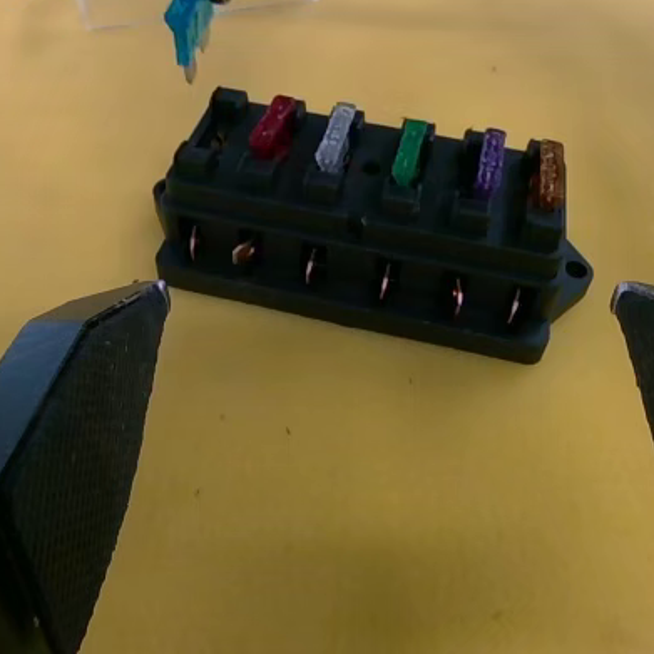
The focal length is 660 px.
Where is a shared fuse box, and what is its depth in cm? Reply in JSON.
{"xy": [335, 218], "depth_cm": 14.4}
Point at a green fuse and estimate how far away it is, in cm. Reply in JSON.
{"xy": [413, 134], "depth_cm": 15.2}
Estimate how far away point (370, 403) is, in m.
0.148
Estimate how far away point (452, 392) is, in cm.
15.0
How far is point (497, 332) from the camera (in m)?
0.149
